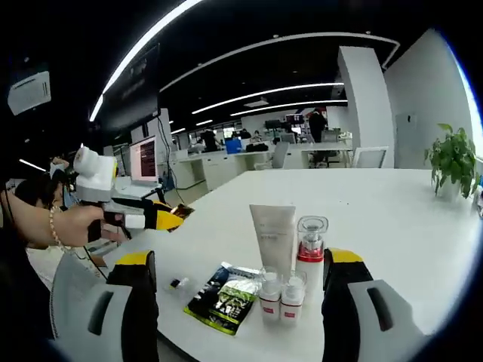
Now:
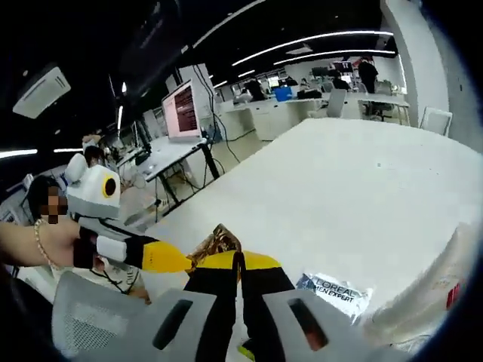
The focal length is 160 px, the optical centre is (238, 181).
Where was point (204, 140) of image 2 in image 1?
[160, 185]
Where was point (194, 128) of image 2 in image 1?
[153, 175]
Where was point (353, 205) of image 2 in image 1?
hidden
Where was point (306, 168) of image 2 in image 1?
[233, 209]
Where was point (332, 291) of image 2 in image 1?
[238, 274]
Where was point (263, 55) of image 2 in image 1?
[221, 106]
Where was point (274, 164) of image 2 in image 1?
[210, 206]
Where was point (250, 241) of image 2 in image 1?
[187, 251]
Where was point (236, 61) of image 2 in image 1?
[196, 109]
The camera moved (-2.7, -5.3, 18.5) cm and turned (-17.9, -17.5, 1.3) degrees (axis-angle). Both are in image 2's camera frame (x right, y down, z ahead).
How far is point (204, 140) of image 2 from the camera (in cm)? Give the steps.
Same point in image 1: (160, 185)
Lens distortion: too large to triangulate
Estimated depth ≈ 56.4 cm
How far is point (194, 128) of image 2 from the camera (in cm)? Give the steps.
Same point in image 1: (153, 175)
Lens distortion: too large to triangulate
Estimated depth ≈ 55.7 cm
